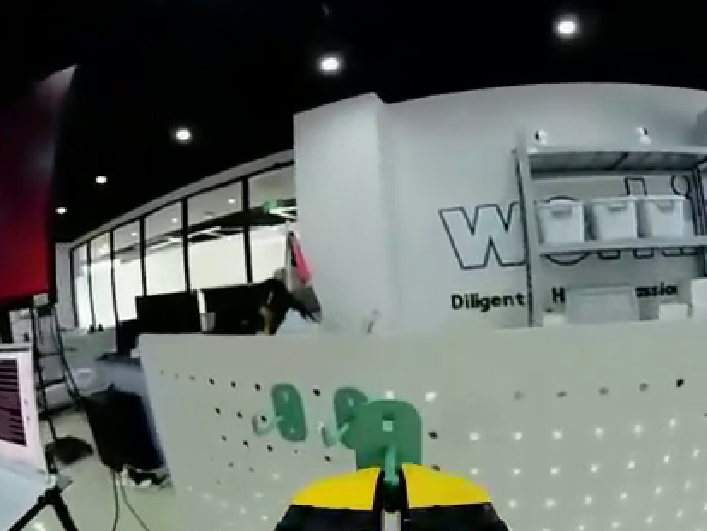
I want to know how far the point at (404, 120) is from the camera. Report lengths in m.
It's 2.74 m away.

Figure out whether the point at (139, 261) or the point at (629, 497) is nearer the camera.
The nearer one is the point at (629, 497).

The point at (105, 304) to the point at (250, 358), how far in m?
I get 6.29 m.

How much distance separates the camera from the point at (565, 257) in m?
2.22 m or so.

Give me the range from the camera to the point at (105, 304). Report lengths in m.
About 5.00 m.

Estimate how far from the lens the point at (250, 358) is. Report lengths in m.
Somewhere near 0.25 m.

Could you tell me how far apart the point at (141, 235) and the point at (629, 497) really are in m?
Straight line: 5.78 m.

